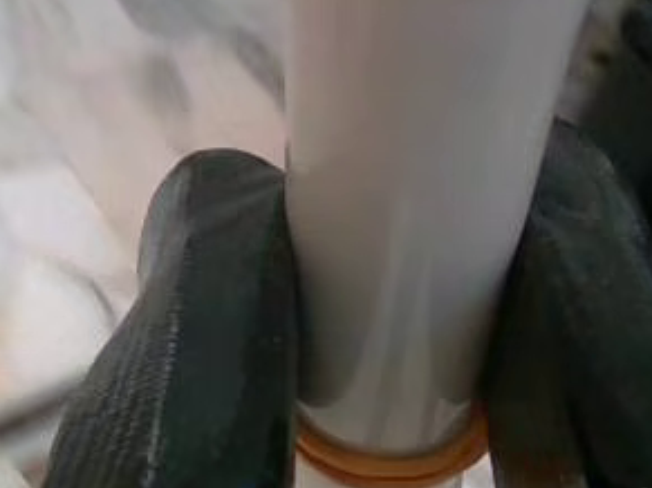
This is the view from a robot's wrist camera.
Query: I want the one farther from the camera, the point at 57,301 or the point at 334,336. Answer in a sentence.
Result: Looking at the point at 57,301 and the point at 334,336, the one further back is the point at 57,301.
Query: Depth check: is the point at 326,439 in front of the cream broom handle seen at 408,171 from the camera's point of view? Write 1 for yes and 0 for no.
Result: 0
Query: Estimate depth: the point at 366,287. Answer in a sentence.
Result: Measured from the camera, the point at 366,287 is 7.9 cm away.
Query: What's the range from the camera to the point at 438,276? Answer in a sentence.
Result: The depth of the point at 438,276 is 7.7 cm.
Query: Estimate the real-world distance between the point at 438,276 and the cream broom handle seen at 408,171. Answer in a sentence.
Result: The distance from the point at 438,276 to the cream broom handle seen at 408,171 is 1.2 cm.
